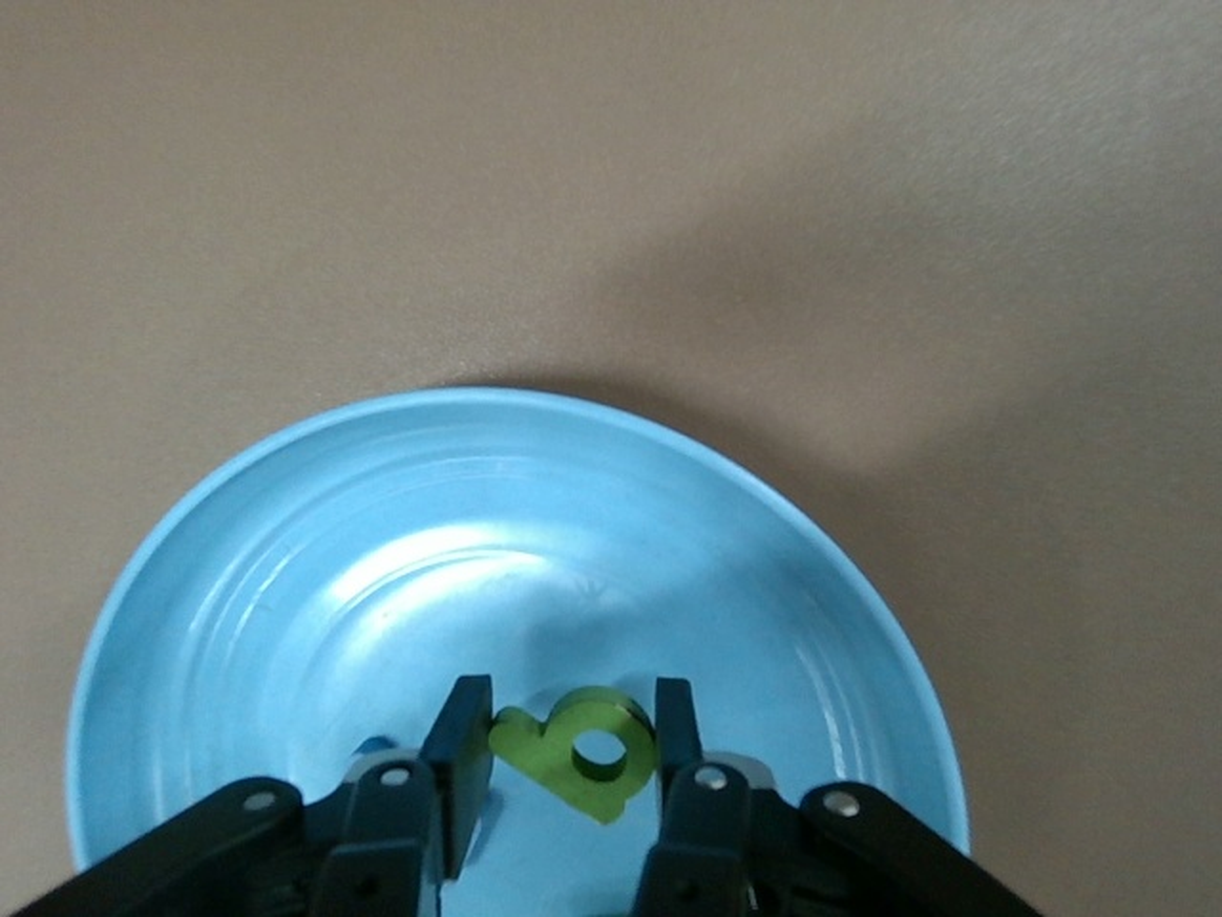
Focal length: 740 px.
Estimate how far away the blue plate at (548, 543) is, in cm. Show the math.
Actual span ≈ 16.9 cm
Edge pixels: (96, 630), (889, 614)
Apparent span = √((889 - 96)² + (630 - 614)²) = 793 px
Distance = focal length × actual span / apparent span = 740 × 16.9 / 793 = 15.8 cm
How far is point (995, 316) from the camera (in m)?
0.158
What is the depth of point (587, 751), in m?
0.161
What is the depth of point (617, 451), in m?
0.153
